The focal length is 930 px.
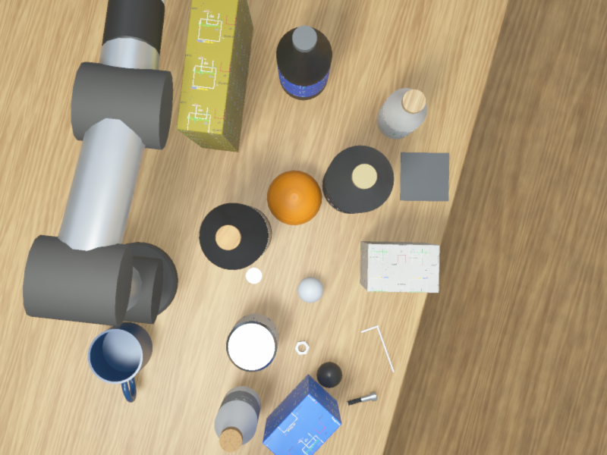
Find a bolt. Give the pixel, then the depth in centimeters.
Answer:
(364, 399), 142.6 centimeters

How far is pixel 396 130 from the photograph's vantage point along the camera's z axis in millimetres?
1312

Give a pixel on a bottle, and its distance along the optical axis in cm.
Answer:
(234,236), 112.4 cm

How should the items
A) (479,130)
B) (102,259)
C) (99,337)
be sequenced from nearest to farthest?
(102,259)
(99,337)
(479,130)

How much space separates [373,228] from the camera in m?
1.436

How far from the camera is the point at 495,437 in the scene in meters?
2.253

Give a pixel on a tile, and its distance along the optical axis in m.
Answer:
(424, 177), 1.432 m

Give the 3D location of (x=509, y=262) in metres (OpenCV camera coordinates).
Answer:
(0.501, 0.084, 2.249)

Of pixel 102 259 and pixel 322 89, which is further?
pixel 322 89

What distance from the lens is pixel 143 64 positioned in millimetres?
1070

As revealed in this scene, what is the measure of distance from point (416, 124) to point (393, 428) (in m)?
1.156

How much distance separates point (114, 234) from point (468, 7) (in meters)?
0.709

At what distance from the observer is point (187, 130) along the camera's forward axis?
1.138 metres

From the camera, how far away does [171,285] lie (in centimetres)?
140.0

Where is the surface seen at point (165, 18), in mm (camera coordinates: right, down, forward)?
(-214, -324, 1432)

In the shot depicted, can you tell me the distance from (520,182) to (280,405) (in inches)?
42.21

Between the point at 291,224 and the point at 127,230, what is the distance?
26.1 cm

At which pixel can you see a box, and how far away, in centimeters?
(302, 420), 127.7 centimeters

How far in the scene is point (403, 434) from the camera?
2252mm

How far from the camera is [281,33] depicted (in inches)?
56.41

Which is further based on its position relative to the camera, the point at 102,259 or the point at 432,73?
the point at 432,73
